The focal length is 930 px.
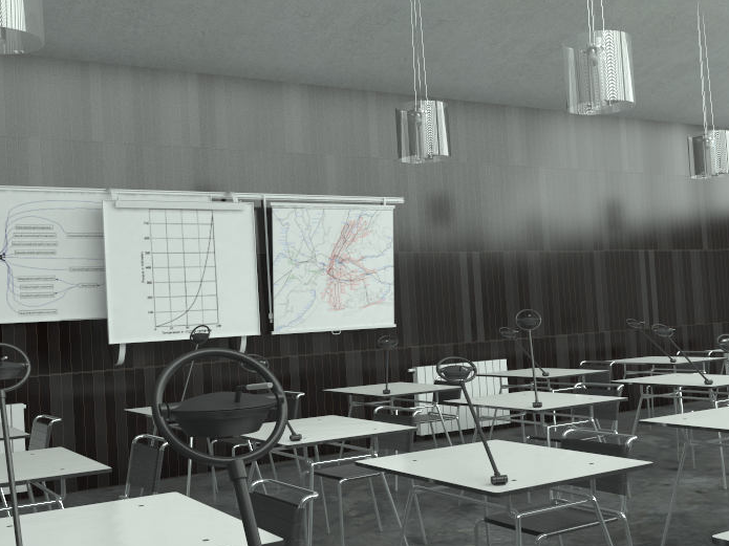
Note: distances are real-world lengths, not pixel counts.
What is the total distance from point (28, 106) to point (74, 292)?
1.42 m

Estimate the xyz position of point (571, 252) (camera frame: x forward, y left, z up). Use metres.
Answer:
(9.63, -2.17, 0.22)

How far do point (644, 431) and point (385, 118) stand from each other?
3741 millimetres

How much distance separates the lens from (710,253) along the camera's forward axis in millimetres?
10737

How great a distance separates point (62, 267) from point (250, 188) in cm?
166

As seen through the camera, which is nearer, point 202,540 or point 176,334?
point 202,540

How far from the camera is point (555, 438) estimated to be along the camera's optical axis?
18.1 feet

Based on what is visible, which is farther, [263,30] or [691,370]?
[691,370]

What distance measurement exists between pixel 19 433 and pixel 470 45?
16.2 feet

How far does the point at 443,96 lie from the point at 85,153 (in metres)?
3.43

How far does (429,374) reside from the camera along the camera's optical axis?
8553 millimetres

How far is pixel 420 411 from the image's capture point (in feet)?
16.0

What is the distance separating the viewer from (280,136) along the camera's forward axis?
8079 mm

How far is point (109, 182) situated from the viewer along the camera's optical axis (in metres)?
7.32

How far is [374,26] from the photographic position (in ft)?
24.9

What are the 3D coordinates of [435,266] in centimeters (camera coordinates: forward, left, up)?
(876, -68, 6)

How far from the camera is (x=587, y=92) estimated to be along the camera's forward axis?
4.71 meters

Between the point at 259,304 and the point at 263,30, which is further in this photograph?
the point at 259,304

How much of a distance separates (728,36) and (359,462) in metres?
7.01

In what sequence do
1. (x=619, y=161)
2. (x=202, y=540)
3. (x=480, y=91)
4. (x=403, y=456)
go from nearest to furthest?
(x=202, y=540) → (x=403, y=456) → (x=480, y=91) → (x=619, y=161)

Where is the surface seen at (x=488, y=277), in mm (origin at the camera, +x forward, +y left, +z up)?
(9060, -1215, -41)

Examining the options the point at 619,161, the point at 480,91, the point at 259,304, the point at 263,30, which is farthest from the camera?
the point at 619,161

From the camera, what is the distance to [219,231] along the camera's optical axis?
7.48 metres
